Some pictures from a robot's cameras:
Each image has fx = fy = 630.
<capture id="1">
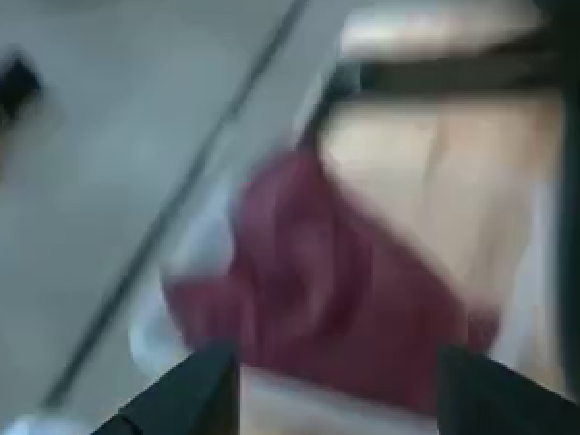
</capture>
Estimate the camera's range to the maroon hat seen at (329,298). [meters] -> 0.40
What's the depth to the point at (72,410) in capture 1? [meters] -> 1.78
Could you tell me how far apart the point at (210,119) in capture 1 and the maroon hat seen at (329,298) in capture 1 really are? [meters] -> 2.23
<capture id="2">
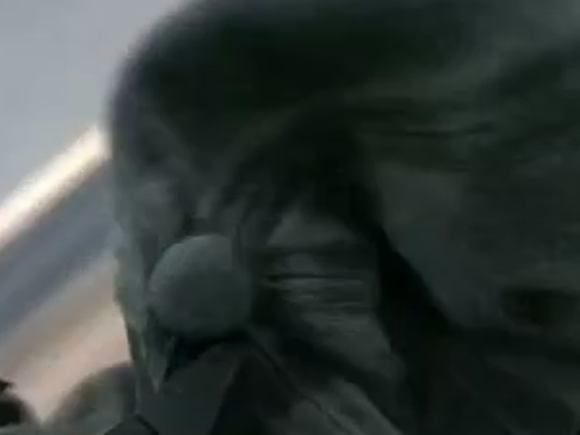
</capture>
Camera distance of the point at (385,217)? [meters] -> 0.10
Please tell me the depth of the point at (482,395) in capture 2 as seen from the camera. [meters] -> 0.08
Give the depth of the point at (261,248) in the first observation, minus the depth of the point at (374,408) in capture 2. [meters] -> 0.34
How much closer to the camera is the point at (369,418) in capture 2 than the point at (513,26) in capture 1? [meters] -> 0.66
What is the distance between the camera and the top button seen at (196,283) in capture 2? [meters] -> 0.09
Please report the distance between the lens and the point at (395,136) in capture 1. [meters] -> 0.70
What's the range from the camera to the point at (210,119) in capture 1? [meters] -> 2.55
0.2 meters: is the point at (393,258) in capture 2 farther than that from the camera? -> No.
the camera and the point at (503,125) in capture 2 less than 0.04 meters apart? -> No.
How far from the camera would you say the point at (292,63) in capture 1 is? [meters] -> 2.61
